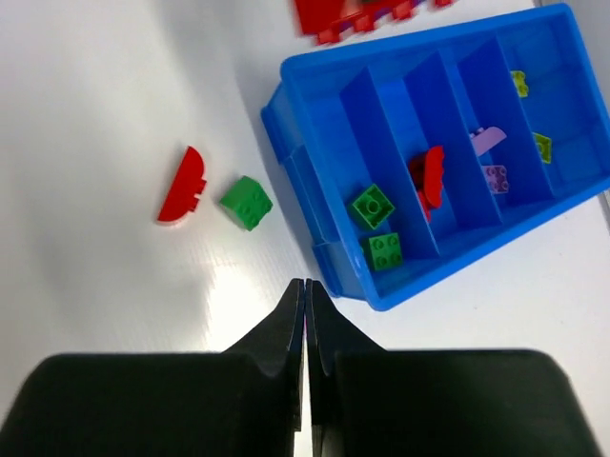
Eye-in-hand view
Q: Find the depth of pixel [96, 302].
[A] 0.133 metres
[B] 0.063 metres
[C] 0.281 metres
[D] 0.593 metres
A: [C] 0.281 metres
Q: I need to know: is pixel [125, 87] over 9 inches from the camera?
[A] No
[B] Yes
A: [B] Yes
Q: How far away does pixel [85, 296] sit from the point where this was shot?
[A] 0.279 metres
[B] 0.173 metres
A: [A] 0.279 metres
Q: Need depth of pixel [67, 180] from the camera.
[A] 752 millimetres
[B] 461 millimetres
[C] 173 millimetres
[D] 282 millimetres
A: [D] 282 millimetres
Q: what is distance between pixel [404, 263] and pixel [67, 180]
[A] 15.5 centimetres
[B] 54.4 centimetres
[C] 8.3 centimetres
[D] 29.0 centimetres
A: [D] 29.0 centimetres
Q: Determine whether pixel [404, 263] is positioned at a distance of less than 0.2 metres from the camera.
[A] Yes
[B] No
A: [B] No
